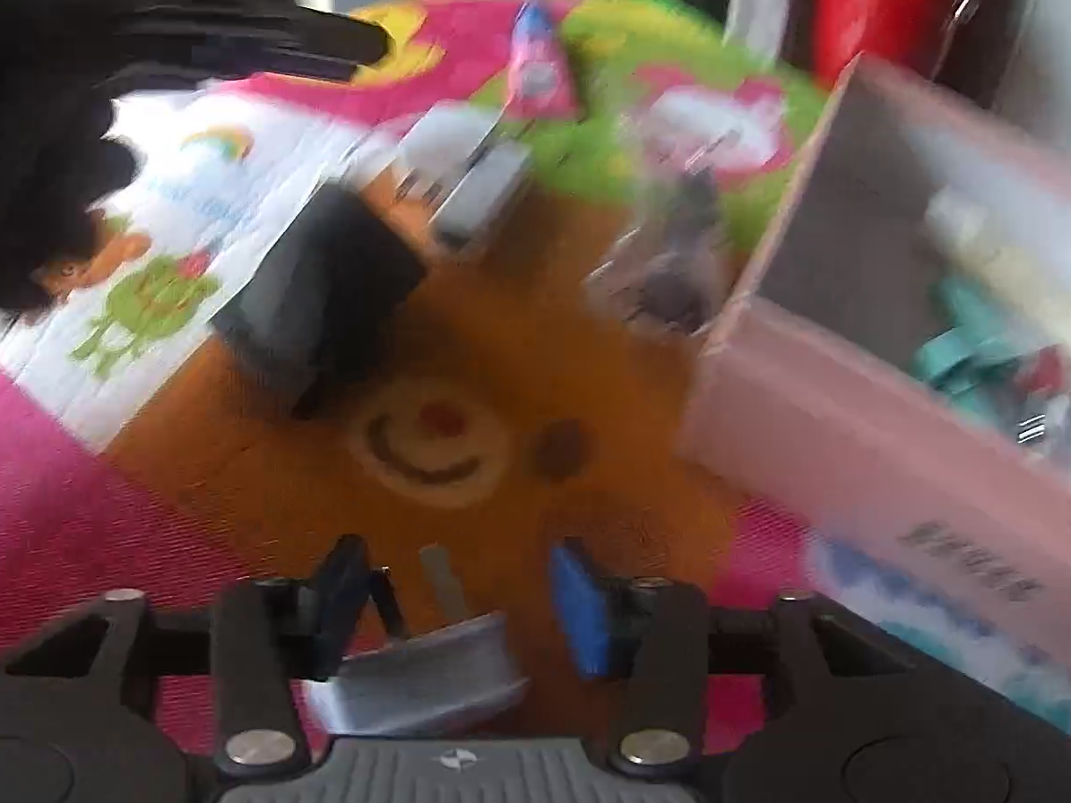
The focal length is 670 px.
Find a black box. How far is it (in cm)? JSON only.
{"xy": [321, 281], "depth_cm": 21.1}
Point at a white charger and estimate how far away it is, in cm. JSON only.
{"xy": [442, 142], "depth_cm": 27.9}
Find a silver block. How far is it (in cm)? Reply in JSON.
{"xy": [482, 192], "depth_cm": 23.3}
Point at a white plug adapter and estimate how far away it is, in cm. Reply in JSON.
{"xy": [419, 676], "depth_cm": 12.3}
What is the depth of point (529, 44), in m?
0.353
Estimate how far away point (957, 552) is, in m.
0.157
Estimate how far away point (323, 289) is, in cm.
21.2
